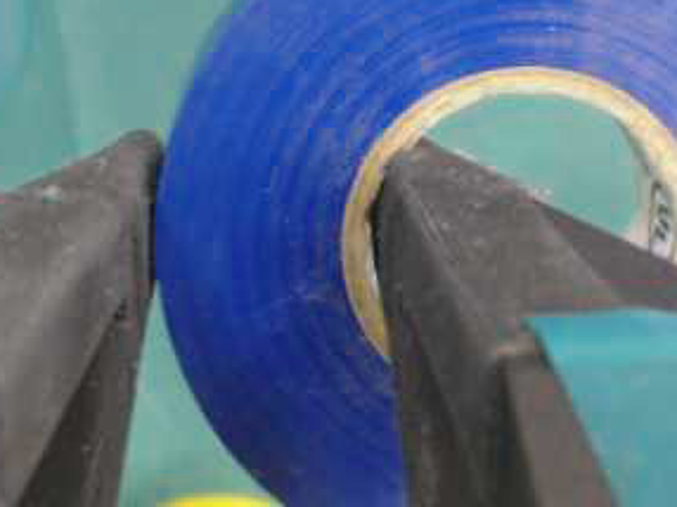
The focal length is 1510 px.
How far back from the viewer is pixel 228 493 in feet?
1.29

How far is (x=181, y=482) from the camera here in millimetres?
394

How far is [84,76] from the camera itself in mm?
374

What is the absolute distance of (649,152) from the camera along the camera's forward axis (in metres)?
0.16

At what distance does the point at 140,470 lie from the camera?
1.285ft

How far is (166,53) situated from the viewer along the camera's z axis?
0.38 m
